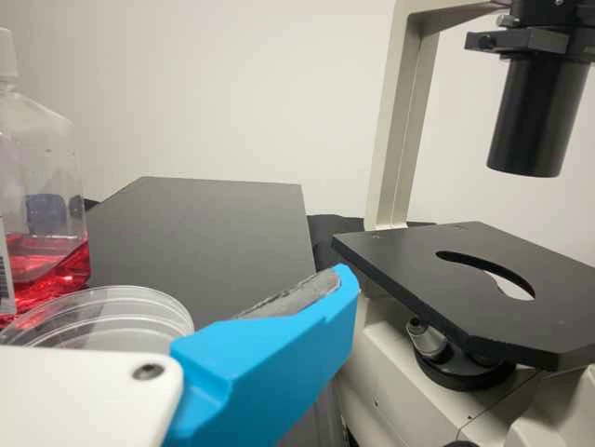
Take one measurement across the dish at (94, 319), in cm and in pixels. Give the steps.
Real size ~ 8.4 cm
Opposite edges: (24, 314), (192, 321)
Size in pixels = sqrt((192 - 24)**2 + (321 - 314)**2) = 168 px
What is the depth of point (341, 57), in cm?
97.1
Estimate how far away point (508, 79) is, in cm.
26.9
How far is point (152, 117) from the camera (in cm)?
102.5
